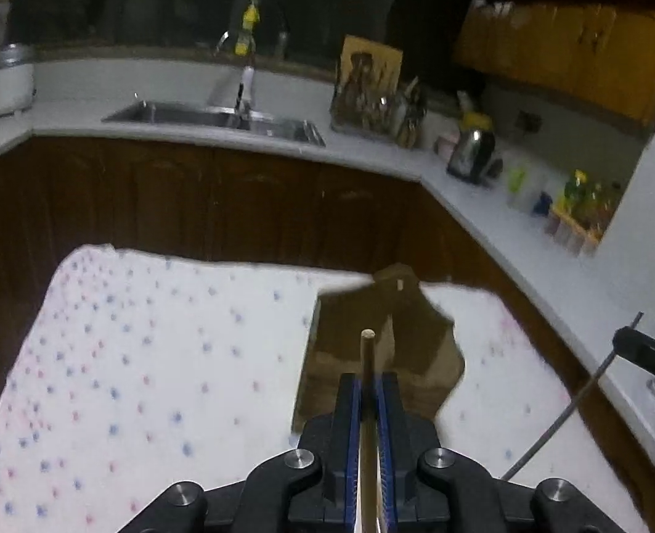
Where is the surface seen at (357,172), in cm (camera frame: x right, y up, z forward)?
(8.9, 29.2, 119.0)

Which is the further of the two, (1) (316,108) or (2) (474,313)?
(1) (316,108)

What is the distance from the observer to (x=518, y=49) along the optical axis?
4.318 feet

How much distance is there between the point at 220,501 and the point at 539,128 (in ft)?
6.17

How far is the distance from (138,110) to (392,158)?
1.06 metres

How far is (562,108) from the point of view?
4.530 feet

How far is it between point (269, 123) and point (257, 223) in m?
0.55

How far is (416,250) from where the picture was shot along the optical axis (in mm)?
1293

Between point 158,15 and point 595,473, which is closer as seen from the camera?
point 595,473

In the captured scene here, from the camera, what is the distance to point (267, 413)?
413 mm

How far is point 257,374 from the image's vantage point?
46.0cm

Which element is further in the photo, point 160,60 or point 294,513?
point 160,60

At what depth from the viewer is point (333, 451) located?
0.09 meters

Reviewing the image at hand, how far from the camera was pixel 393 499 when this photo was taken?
71mm

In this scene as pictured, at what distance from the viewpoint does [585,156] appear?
49.97 inches

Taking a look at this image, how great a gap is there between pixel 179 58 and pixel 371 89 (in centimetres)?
86.9

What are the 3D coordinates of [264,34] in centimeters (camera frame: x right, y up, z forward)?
(-30.2, 102.4, 150.1)

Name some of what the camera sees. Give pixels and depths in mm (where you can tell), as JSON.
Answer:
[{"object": "kettle", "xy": [472, 148], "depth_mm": 1464}, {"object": "brown wooden utensil holder", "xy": [379, 353]}, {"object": "white counter", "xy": [175, 126]}, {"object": "sink", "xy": [214, 116], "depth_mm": 1475}, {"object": "white dotted cloth", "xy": [127, 372], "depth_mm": 414}, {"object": "wooden chopstick", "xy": [366, 421]}]
